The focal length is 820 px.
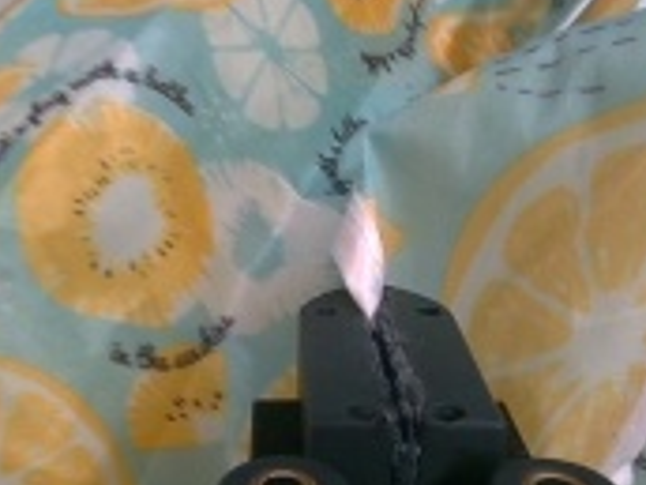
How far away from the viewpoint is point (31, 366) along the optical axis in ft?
0.48

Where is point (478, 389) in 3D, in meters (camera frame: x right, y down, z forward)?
(0.016, 0.016, 0.086)

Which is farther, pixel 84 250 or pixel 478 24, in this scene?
pixel 478 24

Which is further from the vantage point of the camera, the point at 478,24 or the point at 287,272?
the point at 478,24

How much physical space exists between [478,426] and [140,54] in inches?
5.19

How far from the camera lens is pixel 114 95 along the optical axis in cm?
17.5

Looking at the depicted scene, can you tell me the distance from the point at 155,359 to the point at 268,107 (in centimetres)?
7.7

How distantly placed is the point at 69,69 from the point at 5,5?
0.08 meters

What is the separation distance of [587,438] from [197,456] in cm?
8.0

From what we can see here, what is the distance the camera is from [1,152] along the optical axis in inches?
6.51

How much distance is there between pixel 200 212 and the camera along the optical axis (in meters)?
0.18

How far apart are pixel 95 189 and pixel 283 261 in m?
0.05

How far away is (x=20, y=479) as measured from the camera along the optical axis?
0.14 meters

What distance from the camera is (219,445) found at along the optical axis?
0.528 ft

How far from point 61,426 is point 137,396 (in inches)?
0.64

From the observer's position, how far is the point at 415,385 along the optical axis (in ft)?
0.29

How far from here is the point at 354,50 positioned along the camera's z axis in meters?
0.24

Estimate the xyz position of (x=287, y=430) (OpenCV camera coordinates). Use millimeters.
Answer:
(-4, 22, 92)

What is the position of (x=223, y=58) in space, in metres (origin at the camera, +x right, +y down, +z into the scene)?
(-0.024, -0.044, 0.200)

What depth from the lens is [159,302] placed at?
0.17 m
